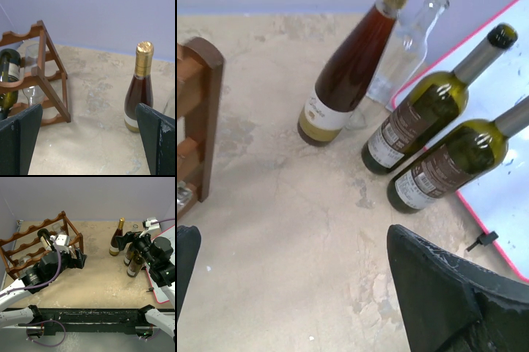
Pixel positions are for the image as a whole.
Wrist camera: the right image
For alignment with the green bottle near (462, 158), would you move the gripper left or right?
Hmm, right.
Determine if the end effector, advanced 430 millimetres along its pointing direction, would still be short of the green bottle near (462, 158).
no
